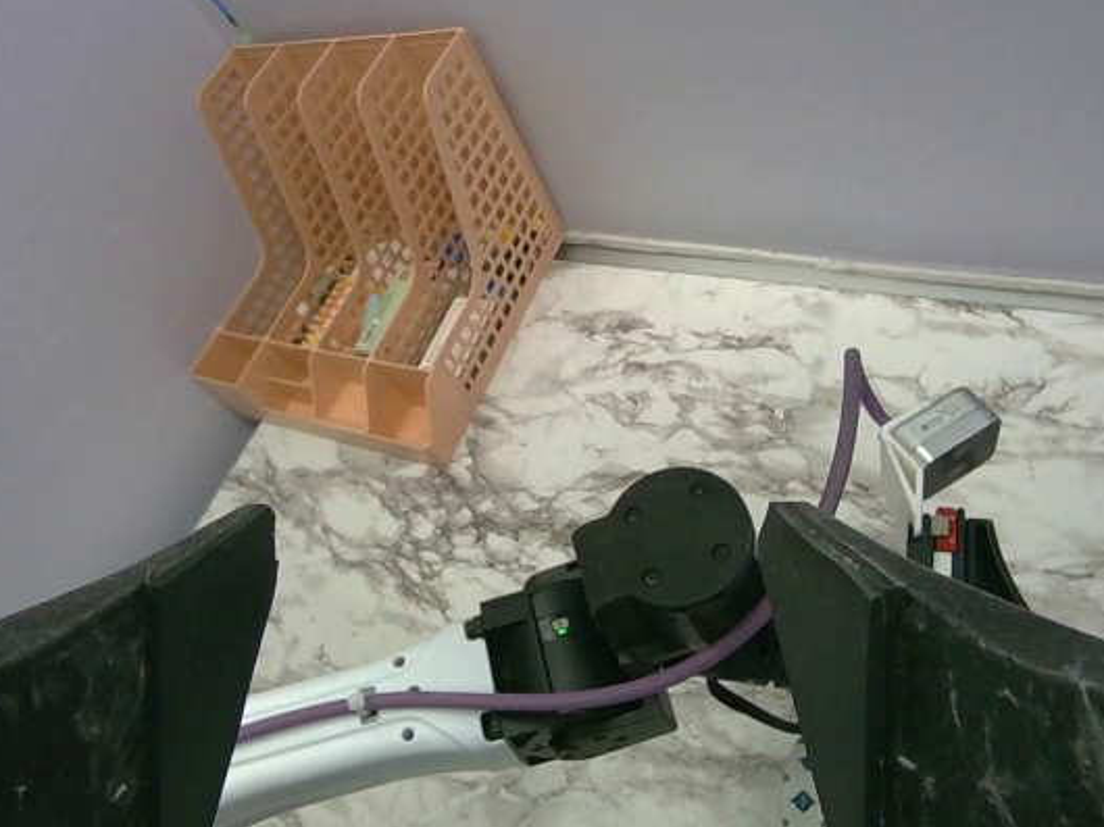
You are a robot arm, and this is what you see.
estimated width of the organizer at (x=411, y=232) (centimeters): 36.1
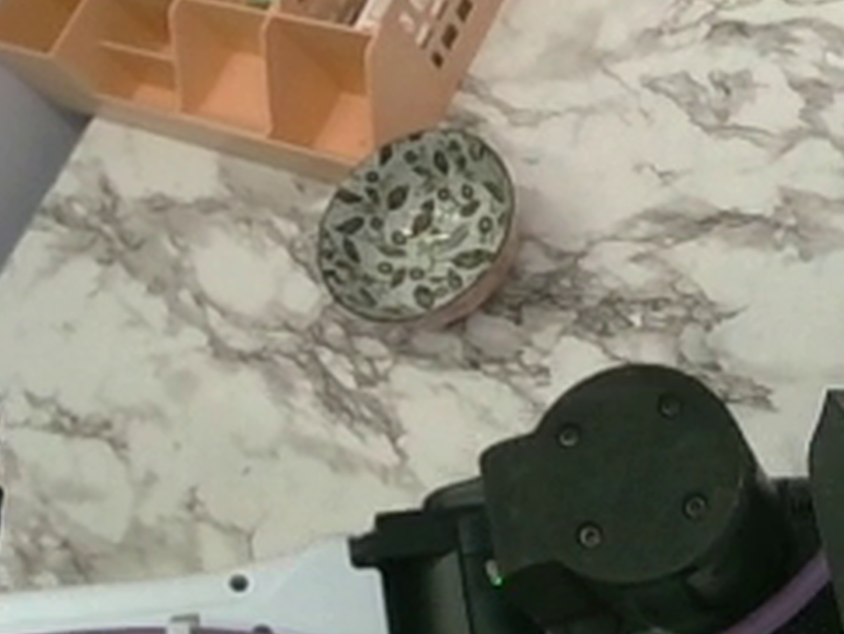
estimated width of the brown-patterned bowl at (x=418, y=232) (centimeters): 11.1
